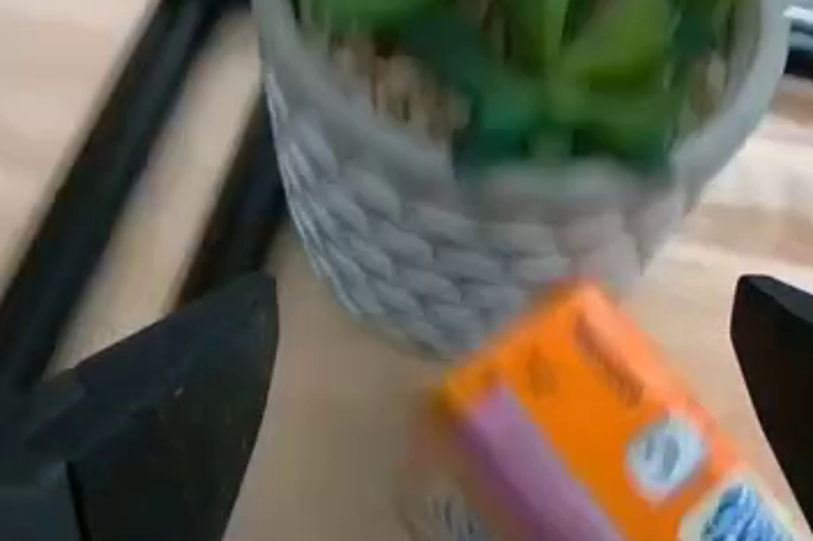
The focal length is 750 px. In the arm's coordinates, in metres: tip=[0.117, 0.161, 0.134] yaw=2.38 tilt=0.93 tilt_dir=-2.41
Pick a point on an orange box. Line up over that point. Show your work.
Orange box: at (629, 450)
Going straight down, the gripper lands at: (490, 369)
Gap right in the image ≈ 0.023 m
Gap up in the image ≈ -0.013 m
Image right, in the arm's axes = (cos(yaw), sin(yaw)) = (cos(2.38), sin(2.38)) = (-0.724, 0.690)
Image up, in the arm's axes = (-sin(yaw), cos(yaw)) = (-0.690, -0.724)
Move = gap right × image right + gap up × image up = 0.023 × (-0.724, 0.690) + (-0.013) × (-0.690, -0.724) = (-0.008, 0.025) m
New position = tip + move = (0.117, 0.161) + (-0.008, 0.025) = (0.109, 0.186) m
Length of the move = √((-0.008)² + 0.025²) = 0.026 m
Already lined up (within 0.02 m)? 0.026 ≥ 0.02, so no
